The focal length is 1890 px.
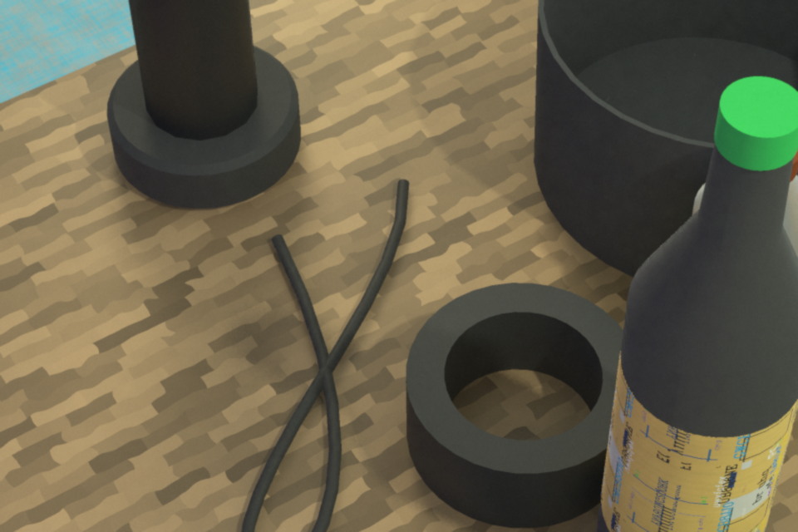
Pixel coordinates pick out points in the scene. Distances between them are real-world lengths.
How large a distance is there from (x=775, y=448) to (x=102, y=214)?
0.420 m

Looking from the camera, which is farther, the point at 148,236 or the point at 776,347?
the point at 148,236

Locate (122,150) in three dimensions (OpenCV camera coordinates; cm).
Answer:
(-15.0, -6.3, 102.5)

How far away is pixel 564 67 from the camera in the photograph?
0.941 meters

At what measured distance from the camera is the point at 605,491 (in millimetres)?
850

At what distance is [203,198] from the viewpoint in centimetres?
102.6

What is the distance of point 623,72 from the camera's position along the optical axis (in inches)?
43.10

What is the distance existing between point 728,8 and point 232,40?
11.87 inches

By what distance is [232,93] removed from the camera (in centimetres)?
100.6

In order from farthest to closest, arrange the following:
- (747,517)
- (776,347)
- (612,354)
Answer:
(612,354)
(747,517)
(776,347)

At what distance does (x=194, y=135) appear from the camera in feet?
3.346

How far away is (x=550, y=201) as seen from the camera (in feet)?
3.373

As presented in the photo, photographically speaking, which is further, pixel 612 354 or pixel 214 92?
pixel 214 92

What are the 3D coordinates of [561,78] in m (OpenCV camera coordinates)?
(0.081, -0.094, 0.947)

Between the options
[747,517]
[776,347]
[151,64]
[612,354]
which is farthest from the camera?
[151,64]

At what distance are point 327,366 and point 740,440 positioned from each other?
26.5 cm

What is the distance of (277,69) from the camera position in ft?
3.464

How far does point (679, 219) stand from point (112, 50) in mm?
1490

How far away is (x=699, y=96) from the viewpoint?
3.549 feet

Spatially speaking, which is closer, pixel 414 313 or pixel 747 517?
pixel 747 517

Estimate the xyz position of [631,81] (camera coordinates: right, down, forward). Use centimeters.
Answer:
(13.4, -10.6, 109.0)

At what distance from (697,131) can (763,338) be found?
358 mm

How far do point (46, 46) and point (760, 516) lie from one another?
1.673m
